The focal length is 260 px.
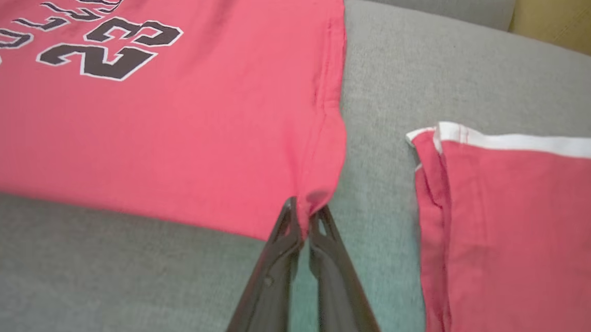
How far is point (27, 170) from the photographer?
150 mm

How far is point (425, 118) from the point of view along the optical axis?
0.615 ft

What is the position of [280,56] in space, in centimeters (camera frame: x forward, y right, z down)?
(20.0, -1.1, -8.3)

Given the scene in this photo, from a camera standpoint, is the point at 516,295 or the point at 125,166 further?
the point at 125,166

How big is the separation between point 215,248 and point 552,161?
0.649 feet

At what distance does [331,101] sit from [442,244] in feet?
0.359

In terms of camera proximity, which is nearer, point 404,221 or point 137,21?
point 404,221

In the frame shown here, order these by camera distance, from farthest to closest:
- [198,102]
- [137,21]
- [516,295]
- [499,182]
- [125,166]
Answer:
[137,21], [198,102], [125,166], [499,182], [516,295]

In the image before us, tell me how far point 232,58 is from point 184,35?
0.048 meters

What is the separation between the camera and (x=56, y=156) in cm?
15.4

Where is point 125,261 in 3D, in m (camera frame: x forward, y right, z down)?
(0.144, -0.098, 0.055)

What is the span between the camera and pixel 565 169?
0.439ft

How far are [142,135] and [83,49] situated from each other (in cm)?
10.3

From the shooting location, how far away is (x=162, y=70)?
18.9cm

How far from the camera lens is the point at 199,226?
13.9 centimetres

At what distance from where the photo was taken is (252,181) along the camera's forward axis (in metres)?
0.148

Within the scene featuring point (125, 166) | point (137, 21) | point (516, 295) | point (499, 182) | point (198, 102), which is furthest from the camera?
point (137, 21)

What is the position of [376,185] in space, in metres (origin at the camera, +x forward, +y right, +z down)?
(0.162, 0.052, 0.013)

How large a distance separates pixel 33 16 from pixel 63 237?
0.209m

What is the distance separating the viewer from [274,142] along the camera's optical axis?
0.520 ft

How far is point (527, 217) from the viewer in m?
0.123

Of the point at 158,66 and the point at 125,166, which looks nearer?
the point at 125,166

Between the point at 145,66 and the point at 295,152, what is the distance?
0.133 meters
